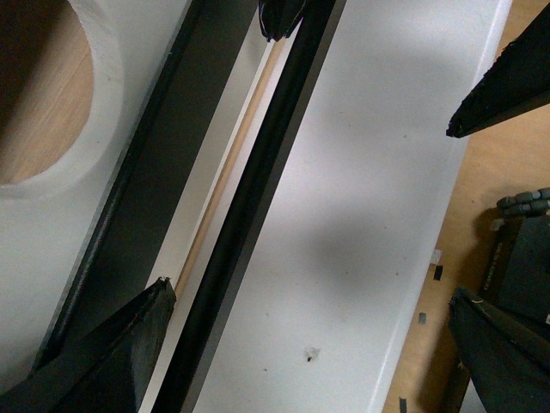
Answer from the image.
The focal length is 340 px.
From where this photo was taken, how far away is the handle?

Roughly 9.3 cm.

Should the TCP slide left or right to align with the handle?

Left.

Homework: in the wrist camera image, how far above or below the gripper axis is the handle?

2.8 cm up.

